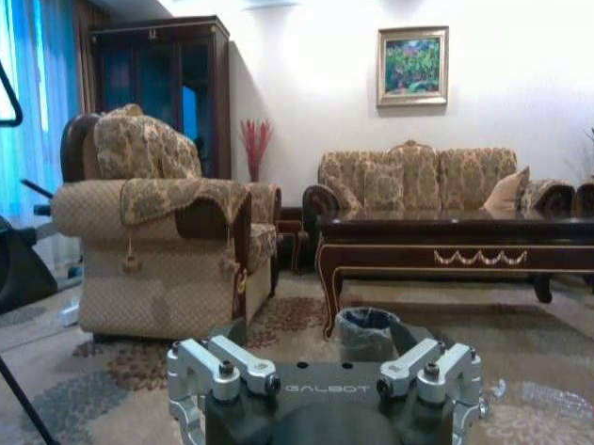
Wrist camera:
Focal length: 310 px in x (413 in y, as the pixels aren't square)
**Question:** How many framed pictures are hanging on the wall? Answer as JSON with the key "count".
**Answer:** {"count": 1}

**Question:** Is point (298, 158) less than 20 feet from the camera? Yes or no?
**Answer:** yes

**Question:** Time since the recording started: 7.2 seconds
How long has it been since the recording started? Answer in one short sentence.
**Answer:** It has been 7.2 seconds since the recording started.

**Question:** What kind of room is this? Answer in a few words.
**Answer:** A living room

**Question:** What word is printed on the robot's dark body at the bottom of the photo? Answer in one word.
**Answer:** GALBOT

**Question:** Are the camera and point (311, 86) separated by more than 20 feet? Yes or no?
**Answer:** no

**Question:** Please compare the spot at (552, 397) and point (147, 62) and say which is nearer to the camera.
**Answer:** spot at (552, 397)

**Question:** Along the viewing direction, how far away is point (549, 73)? [feet] Just the number.
**Answer:** 10.4

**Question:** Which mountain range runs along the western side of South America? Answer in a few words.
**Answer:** The Andes

